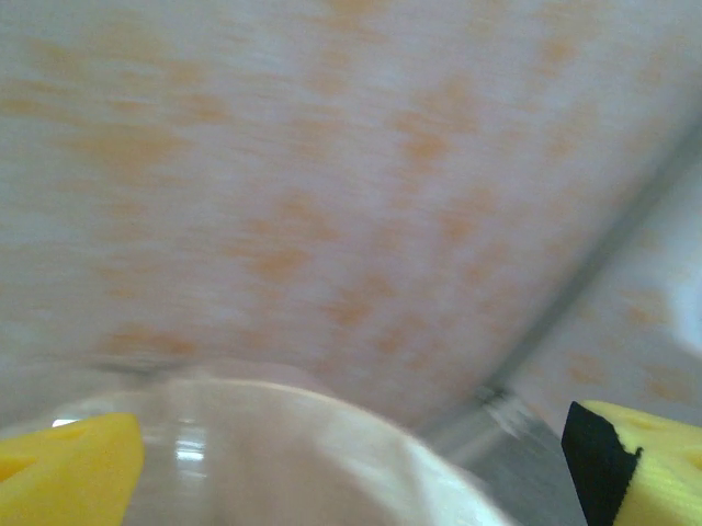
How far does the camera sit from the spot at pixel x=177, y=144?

14.2 centimetres

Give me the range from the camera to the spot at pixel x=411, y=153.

21.6 centimetres

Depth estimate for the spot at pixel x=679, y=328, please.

49.9 centimetres

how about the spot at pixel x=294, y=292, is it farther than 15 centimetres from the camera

Yes

